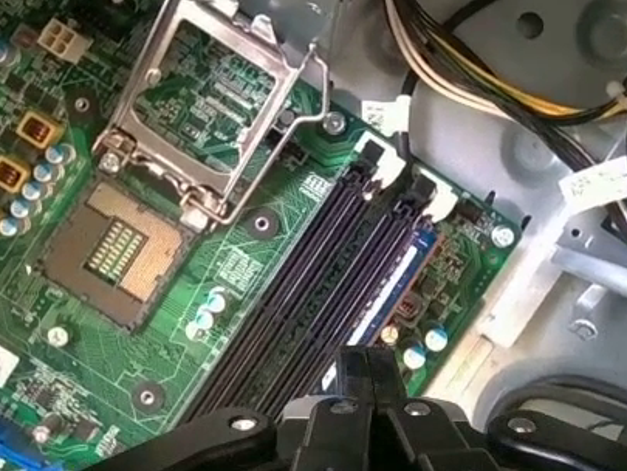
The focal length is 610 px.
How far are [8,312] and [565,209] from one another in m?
0.204

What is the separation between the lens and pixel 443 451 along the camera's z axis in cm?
10.0

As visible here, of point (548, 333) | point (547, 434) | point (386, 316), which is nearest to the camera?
point (547, 434)

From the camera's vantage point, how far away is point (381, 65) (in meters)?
0.219

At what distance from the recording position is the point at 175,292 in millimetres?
218

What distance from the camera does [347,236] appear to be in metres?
0.211

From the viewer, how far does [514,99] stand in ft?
0.701

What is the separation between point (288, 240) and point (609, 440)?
0.431 ft

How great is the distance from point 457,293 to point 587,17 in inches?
4.43

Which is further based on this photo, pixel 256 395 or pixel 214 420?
pixel 256 395

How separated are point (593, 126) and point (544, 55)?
0.032 meters

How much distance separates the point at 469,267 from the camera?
219mm

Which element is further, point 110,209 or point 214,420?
point 110,209

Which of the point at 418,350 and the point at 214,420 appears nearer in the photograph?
the point at 214,420

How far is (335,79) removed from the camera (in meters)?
0.220

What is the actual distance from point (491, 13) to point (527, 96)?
0.034m

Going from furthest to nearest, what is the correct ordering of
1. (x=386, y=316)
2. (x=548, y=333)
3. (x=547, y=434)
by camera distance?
(x=548, y=333), (x=386, y=316), (x=547, y=434)

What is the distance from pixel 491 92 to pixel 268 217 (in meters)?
0.089

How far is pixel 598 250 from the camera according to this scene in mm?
222

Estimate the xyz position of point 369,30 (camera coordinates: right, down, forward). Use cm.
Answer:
(2.0, -7.4, 21.7)

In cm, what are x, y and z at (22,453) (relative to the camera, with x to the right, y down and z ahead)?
(-9.9, 7.4, 21.2)

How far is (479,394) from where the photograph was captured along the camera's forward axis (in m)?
0.240

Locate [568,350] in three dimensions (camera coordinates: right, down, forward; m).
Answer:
(0.099, 0.045, 0.237)
